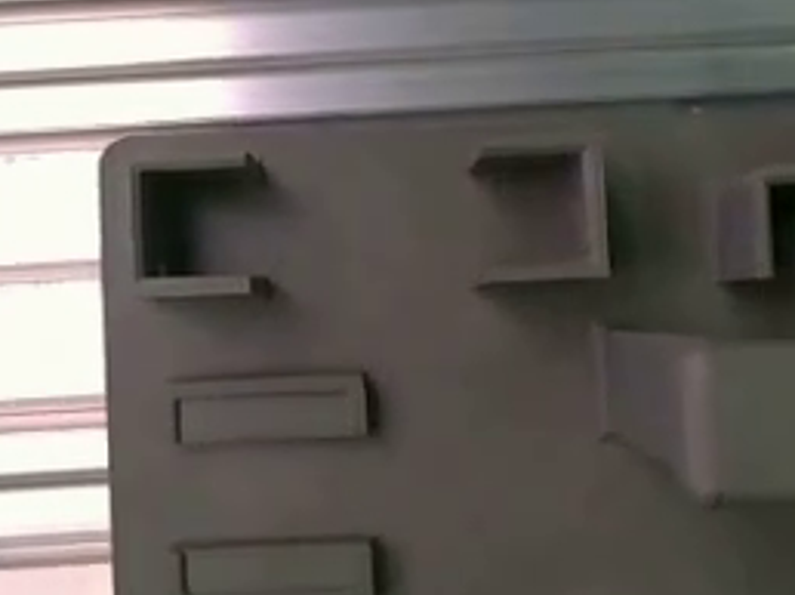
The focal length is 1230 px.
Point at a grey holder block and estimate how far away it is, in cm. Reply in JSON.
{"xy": [741, 423], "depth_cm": 21.8}
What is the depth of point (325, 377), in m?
0.345
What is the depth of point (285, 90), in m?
0.364
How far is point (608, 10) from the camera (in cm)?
36.7
